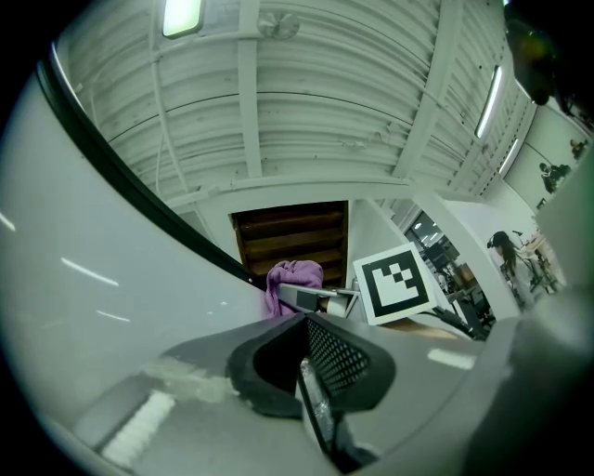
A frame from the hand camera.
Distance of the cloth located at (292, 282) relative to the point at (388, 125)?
about 1703 millimetres

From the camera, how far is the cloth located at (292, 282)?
about 195 millimetres

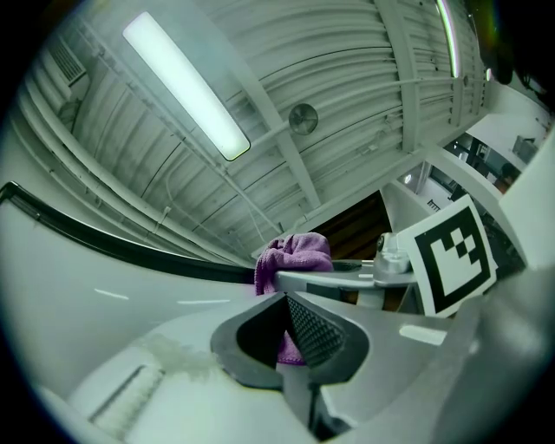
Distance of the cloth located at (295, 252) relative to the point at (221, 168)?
about 961 millimetres

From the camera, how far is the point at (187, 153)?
about 885 millimetres

